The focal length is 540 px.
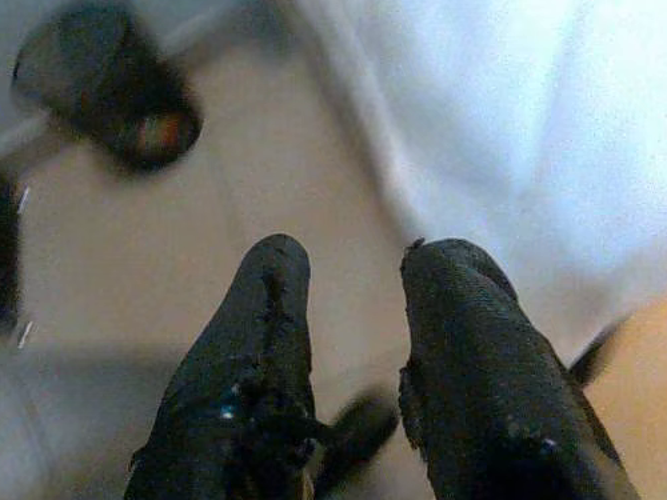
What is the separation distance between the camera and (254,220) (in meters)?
0.897

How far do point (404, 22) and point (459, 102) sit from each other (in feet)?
0.139

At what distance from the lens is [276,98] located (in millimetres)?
984

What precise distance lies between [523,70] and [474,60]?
0.062 feet

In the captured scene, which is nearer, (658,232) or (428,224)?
(658,232)

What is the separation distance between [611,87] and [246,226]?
79.7 centimetres

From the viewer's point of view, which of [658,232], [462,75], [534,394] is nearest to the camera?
[534,394]

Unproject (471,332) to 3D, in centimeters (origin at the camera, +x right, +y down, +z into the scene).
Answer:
(1.8, 1.1, 7.1)

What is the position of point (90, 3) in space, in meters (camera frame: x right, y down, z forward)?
(-0.404, -0.408, 0.858)

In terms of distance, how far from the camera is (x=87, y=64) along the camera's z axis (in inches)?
33.04

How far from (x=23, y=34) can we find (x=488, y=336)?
3.456 ft

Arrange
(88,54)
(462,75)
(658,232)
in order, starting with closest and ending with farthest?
1. (658,232)
2. (462,75)
3. (88,54)

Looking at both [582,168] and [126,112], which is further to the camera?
[126,112]

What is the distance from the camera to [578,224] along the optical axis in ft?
0.451

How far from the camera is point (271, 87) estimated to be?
3.284 feet

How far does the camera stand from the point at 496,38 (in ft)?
0.515

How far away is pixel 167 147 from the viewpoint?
3.134ft

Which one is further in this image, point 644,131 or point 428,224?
point 428,224

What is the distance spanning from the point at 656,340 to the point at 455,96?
0.091 meters

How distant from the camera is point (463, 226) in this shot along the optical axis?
186 mm

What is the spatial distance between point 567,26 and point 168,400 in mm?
135

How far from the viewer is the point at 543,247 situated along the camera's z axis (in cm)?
14.9

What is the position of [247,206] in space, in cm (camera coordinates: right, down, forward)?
(-14.9, -7.5, 91.4)
